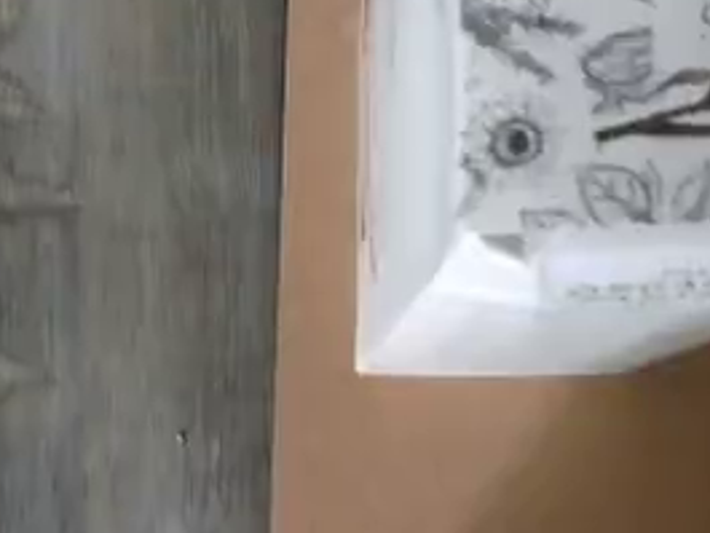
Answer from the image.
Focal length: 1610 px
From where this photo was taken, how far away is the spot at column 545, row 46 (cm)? 21.0 centimetres.
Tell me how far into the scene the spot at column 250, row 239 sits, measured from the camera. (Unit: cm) 46.4 centimetres.
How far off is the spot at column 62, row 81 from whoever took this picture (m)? 0.465 metres.
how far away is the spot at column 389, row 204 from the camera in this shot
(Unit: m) 0.290 metres.
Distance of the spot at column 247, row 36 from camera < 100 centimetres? Yes.
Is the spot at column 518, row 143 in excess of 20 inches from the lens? No.
